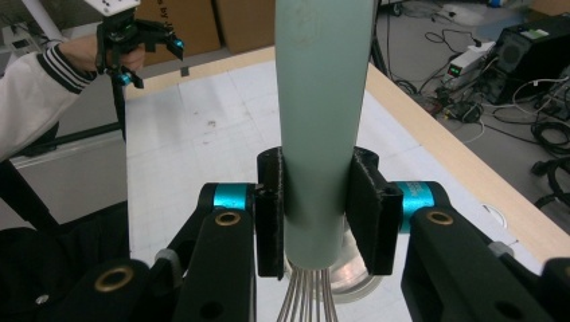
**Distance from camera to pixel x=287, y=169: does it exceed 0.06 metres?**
yes

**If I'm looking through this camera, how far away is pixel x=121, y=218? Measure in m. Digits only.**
0.60

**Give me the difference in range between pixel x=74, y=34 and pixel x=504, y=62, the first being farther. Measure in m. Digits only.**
0.89

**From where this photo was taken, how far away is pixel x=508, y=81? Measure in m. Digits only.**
1.34

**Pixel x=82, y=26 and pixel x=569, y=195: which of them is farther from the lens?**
pixel x=82, y=26

